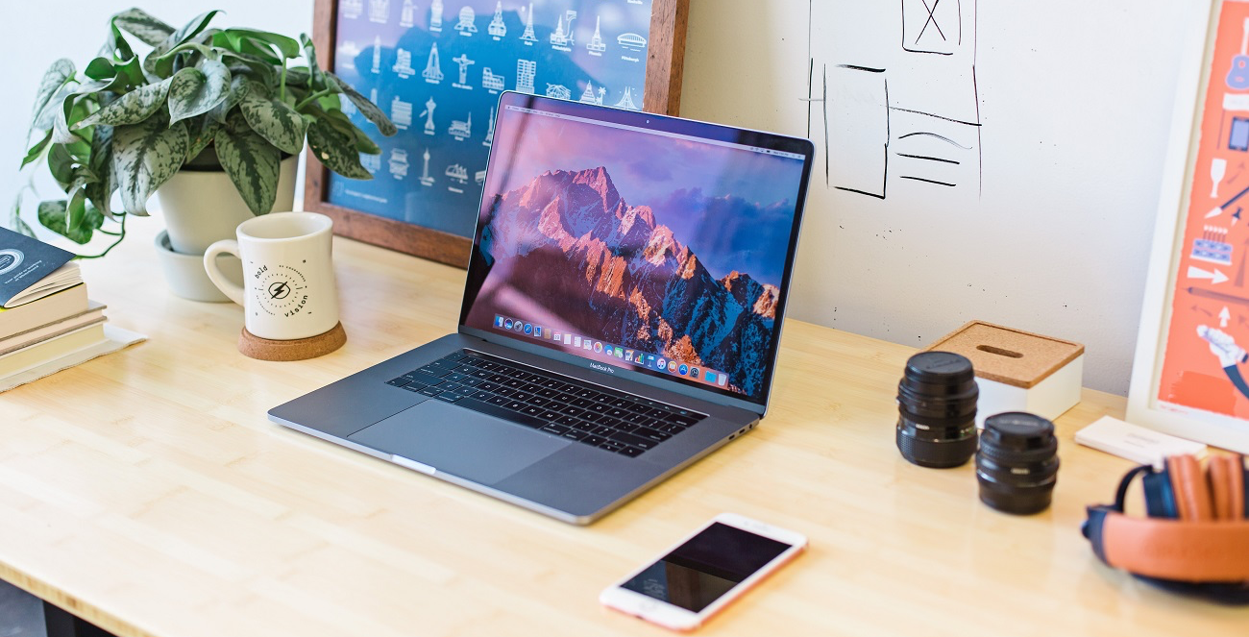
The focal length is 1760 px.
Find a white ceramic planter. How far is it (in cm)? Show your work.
Position in the image: (207, 225)
Opposite edges: (165, 281), (292, 157)
Apparent span = √((292 − 165)² + (281 − 157)²) = 177 px
True span ≈ 18.1 cm
Distance = focal length × true span ÷ apparent span = 1760 × 18.1 ÷ 177 = 180.0 cm
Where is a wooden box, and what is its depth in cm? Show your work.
Position in the image: (1018, 369)
Opposite edges: (935, 342), (1079, 390)
Apparent span = √((1079 − 935)² + (390 − 342)²) = 152 px
True span ≈ 13.3 cm
Distance = focal length × true span ÷ apparent span = 1760 × 13.3 ÷ 152 = 154.0 cm
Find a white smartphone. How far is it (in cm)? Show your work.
Position in the image: (703, 571)
Opposite edges: (608, 606), (800, 533)
Apparent span = √((800 − 608)² + (606 − 533)²) = 205 px
True span ≈ 15.3 cm
Distance = focal length × true span ÷ apparent span = 1760 × 15.3 ÷ 205 = 131.4 cm
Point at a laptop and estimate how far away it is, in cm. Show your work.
Position in the image: (591, 313)
Opposite edges: (411, 467), (794, 137)
Apparent span = √((794 − 411)² + (467 − 137)²) = 506 px
True span ≈ 45.4 cm
Distance = focal length × true span ÷ apparent span = 1760 × 45.4 ÷ 506 = 157.9 cm
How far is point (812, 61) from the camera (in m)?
1.717
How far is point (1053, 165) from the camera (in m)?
1.623
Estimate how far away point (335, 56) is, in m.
1.994
